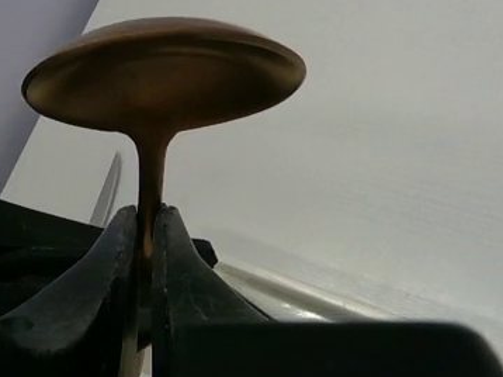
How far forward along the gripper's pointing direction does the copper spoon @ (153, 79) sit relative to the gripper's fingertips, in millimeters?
Approx. 7mm.

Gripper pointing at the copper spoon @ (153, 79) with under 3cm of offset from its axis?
No.

